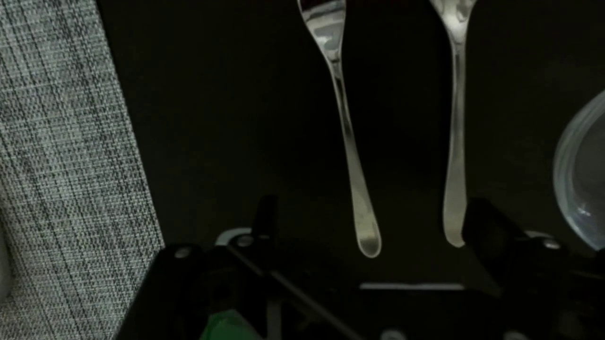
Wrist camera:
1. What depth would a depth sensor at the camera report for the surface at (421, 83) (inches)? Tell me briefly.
It's about 6.8 in away.
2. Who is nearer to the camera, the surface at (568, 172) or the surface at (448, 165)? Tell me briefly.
The surface at (568, 172) is nearer.
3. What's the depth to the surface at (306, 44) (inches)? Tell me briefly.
Close to 6.7 in.
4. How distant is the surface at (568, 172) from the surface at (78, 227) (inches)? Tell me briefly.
approx 10.4 in
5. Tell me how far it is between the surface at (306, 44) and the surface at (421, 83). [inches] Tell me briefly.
That's roughly 2.4 in.
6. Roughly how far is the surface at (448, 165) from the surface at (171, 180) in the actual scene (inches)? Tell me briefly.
I'd say 6.0 in.
